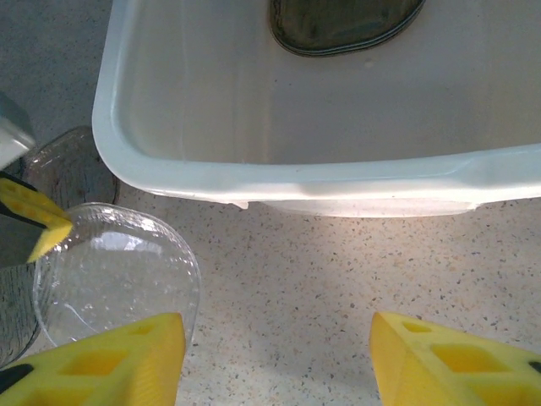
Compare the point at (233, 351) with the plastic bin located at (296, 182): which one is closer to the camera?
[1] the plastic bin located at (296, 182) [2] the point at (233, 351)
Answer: 1
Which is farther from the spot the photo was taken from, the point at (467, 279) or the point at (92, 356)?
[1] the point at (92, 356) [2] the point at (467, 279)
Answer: 2
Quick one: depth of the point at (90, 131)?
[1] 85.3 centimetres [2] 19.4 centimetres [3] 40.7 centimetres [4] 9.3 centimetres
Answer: 3
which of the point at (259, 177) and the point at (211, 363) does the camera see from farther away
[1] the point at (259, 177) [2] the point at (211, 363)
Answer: 2
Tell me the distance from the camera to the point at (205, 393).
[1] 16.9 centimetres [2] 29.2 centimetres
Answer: 2
